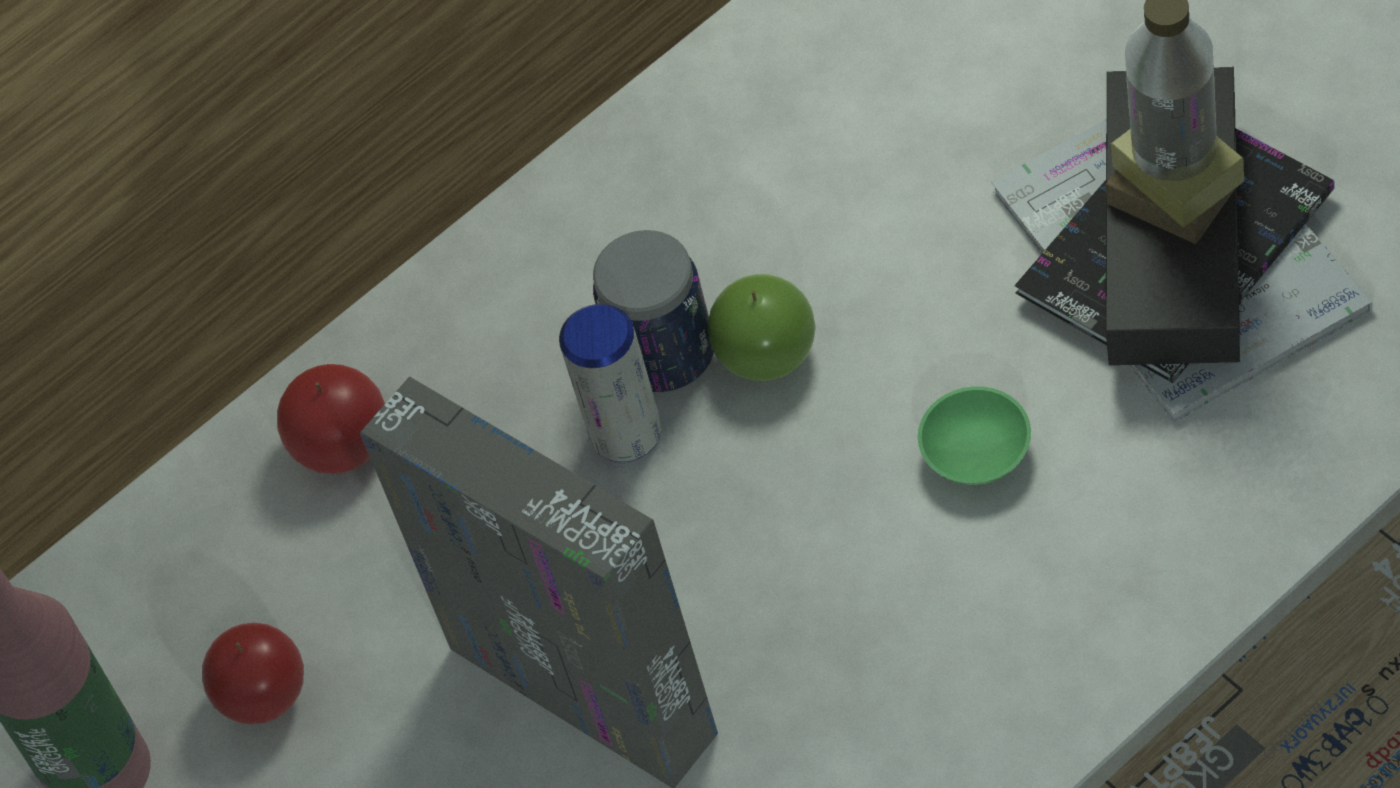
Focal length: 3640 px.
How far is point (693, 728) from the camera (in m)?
2.458
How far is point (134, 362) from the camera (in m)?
3.150
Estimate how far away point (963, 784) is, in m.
2.451
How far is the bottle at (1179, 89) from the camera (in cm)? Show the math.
True span ≈ 5.8 cm
Edge pixels: (1128, 91), (1214, 88)
Span in pixels = √((1214 − 1128)² + (91 − 88)²) = 86 px
Depth = focal length × true span ÷ span in pixels = 3640 × 5.8 ÷ 86 = 245.5 cm
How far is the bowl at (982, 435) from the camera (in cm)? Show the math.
True span ≈ 7.9 cm
Edge pixels: (918, 435), (1030, 435)
Span in pixels = 1030 − 918 = 112 px
Depth = focal length × true span ÷ span in pixels = 3640 × 7.9 ÷ 112 = 256.8 cm
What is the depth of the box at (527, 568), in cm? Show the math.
True span ≈ 25.4 cm
Edge pixels: (378, 475), (700, 677)
Span in pixels = √((700 − 378)² + (677 − 475)²) = 380 px
Depth = focal length × true span ÷ span in pixels = 3640 × 25.4 ÷ 380 = 243.3 cm
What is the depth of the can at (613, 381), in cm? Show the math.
True span ≈ 5.3 cm
Edge pixels: (575, 394), (646, 371)
Span in pixels = √((646 − 575)² + (394 − 371)²) = 75 px
Depth = focal length × true span ÷ span in pixels = 3640 × 5.3 ÷ 75 = 257.2 cm
